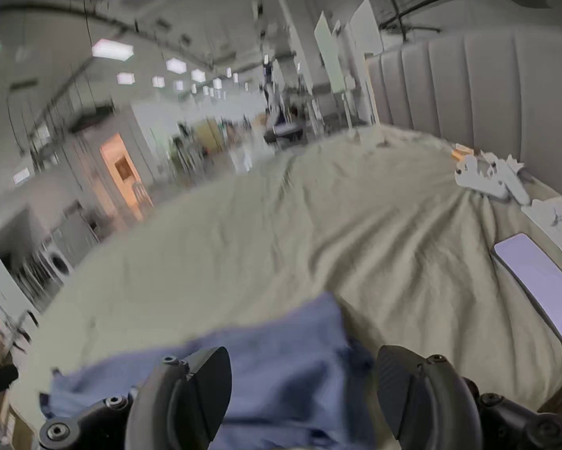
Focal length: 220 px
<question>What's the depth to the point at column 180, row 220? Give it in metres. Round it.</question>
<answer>Approx. 0.82 m.</answer>
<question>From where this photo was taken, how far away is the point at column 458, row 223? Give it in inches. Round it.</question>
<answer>Approx. 11 in.</answer>
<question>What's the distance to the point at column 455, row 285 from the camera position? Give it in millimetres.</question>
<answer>Approx. 201 mm.</answer>
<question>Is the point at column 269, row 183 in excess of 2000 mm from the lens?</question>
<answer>No.</answer>
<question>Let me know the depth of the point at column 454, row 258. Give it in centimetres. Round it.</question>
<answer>Approx. 23 cm.</answer>
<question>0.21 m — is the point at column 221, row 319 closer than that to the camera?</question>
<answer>No.</answer>
